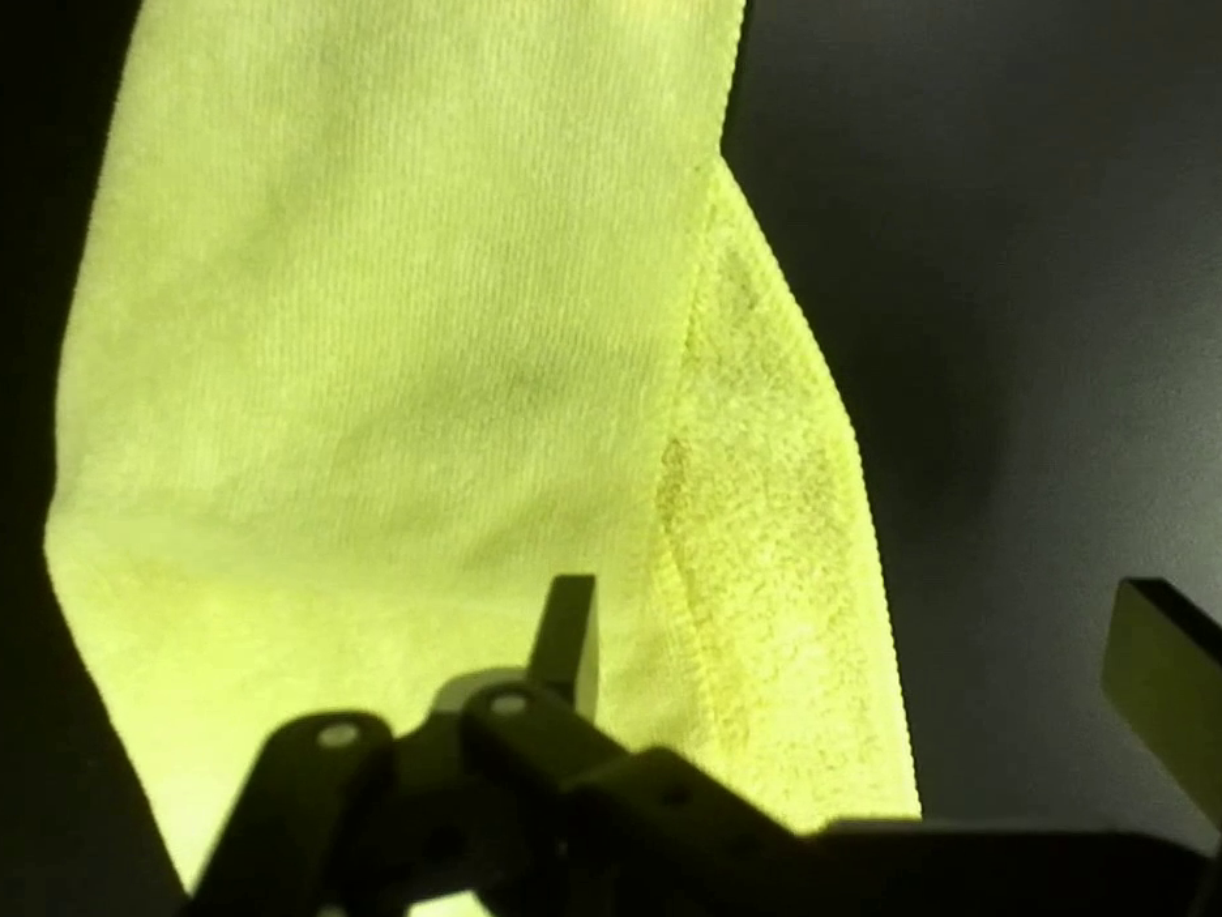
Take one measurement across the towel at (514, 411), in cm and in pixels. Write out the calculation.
Physical size ≈ 17.4 cm
Endpoints: (57, 451), (832, 384)
Size in pixels = √((832 − 57)² + (451 − 384)²) = 778 px
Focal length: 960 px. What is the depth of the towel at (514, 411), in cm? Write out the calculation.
Depth = focal length × physical size ÷ size in pixels = 960 × 17.4 ÷ 778 = 21.5 cm
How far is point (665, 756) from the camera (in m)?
0.098
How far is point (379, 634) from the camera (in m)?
0.234
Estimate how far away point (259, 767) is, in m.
0.102
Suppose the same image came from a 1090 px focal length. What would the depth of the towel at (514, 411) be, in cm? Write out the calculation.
Depth = focal length × physical size ÷ size in pixels = 1090 × 17.4 ÷ 778 = 24.4 cm
